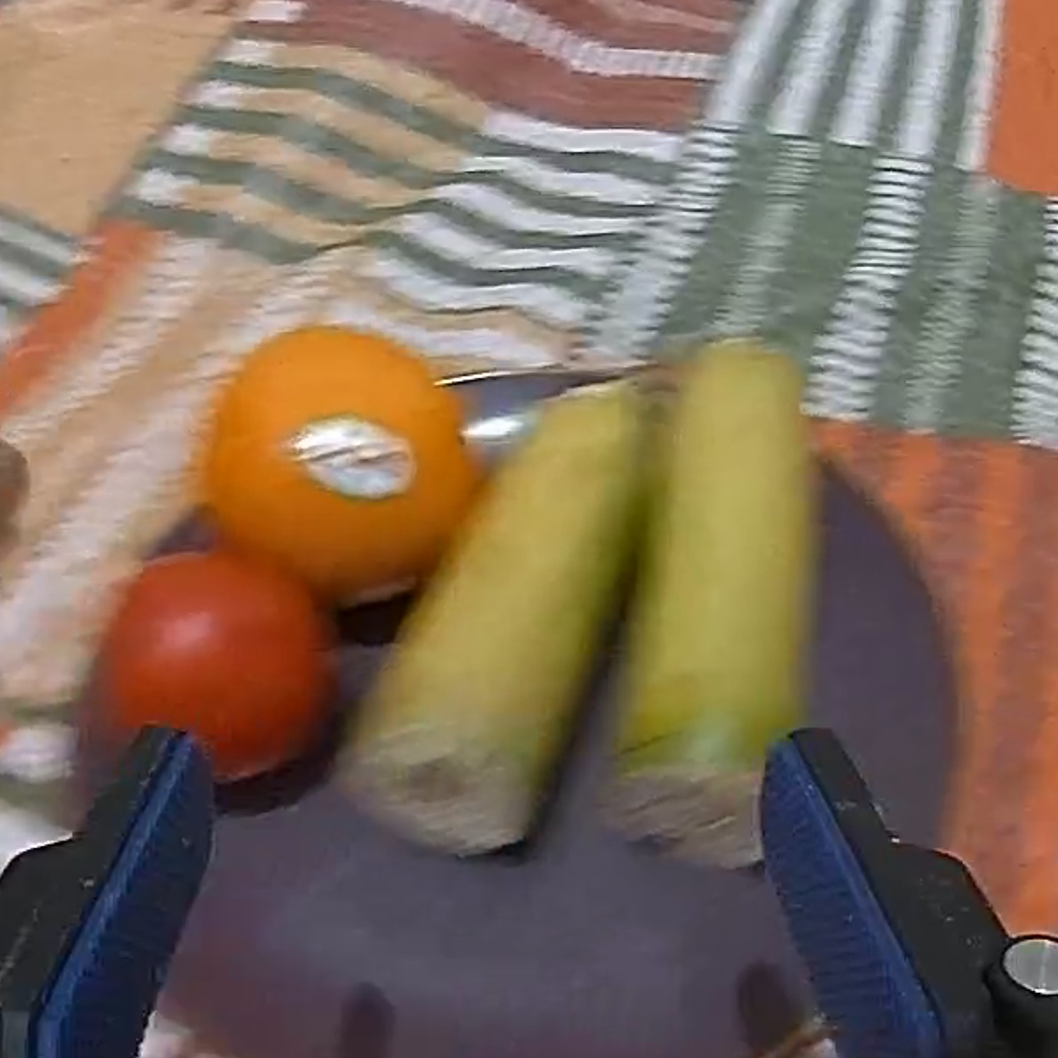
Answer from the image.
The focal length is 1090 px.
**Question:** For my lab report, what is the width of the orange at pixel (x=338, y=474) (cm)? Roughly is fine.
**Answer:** I'd estimate 6 cm.

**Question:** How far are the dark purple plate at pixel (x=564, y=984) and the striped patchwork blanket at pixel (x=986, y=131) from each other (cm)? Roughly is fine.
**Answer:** Best guess: 34 cm.

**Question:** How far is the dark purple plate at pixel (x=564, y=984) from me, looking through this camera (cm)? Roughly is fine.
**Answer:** Its depth is about 19 cm.

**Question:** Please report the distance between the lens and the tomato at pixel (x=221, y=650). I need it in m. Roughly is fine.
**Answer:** I'd say 0.21 m.

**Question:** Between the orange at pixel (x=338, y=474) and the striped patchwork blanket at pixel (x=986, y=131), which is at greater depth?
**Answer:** The striped patchwork blanket sits farther back.

